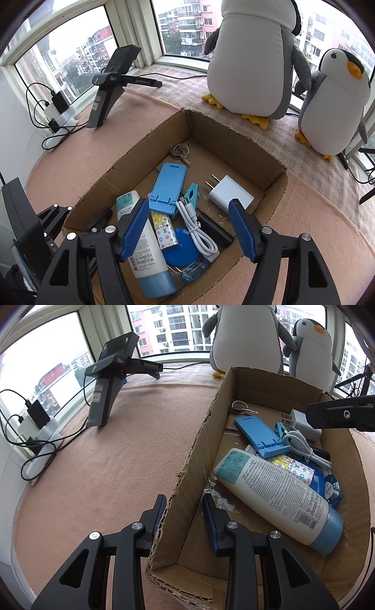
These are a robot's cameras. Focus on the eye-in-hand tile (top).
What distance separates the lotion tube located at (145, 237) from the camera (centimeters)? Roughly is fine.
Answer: 14
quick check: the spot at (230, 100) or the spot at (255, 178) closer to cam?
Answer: spot at (255, 178)
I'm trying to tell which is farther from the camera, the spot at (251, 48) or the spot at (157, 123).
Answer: spot at (157, 123)
